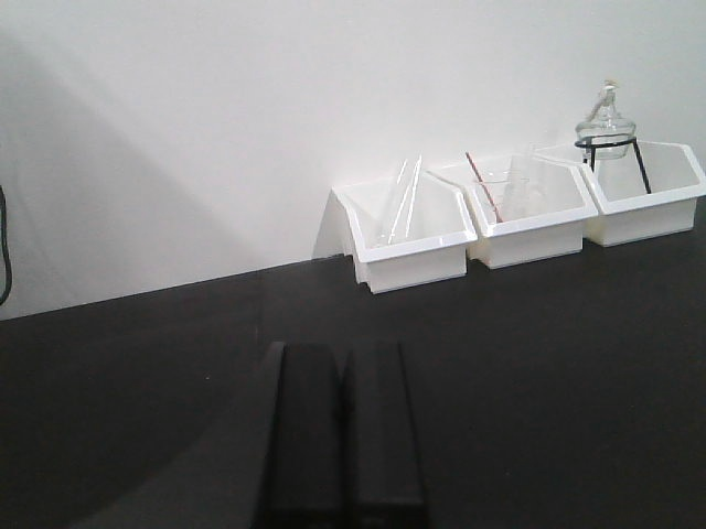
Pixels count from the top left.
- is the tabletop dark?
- yep, it's black
- Please report the distance between the lens and point (x=173, y=430).
- roughly 0.49 m
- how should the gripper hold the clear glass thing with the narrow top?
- gently, keeping it upright
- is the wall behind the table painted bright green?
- no, the wall is white.
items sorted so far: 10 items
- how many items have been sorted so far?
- 10 items
